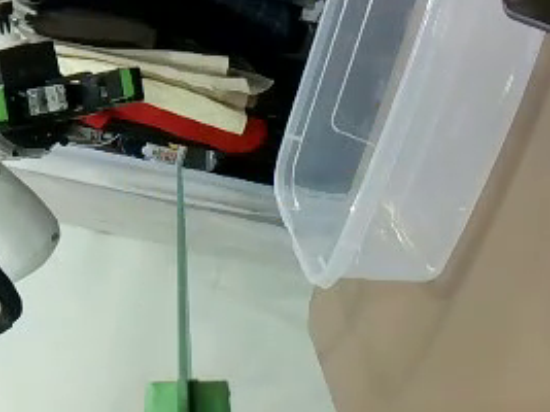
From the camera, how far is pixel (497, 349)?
Depth: 47.9 cm.
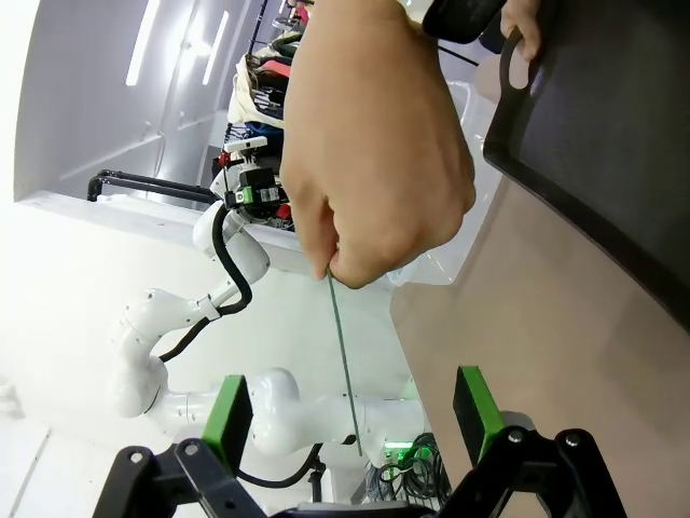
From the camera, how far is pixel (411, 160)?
Depth: 16.3 cm.
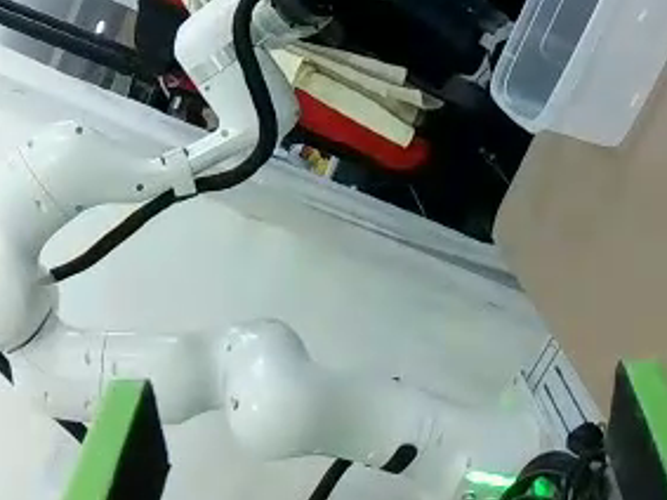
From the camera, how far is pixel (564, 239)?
Depth: 88.4 cm.
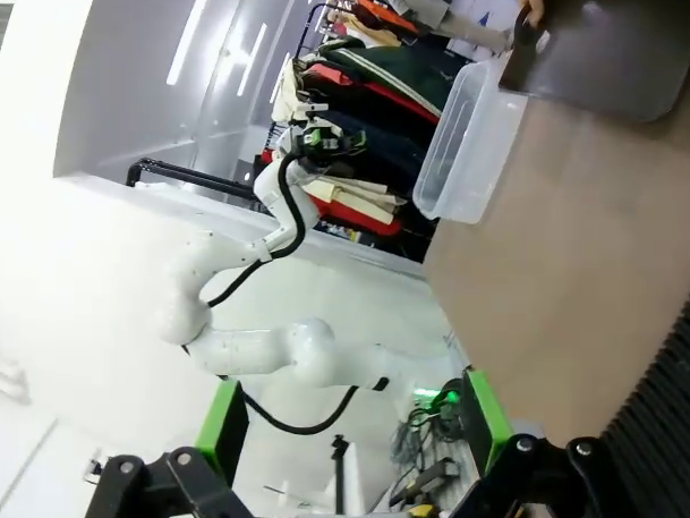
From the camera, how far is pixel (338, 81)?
Depth: 177.0 cm.
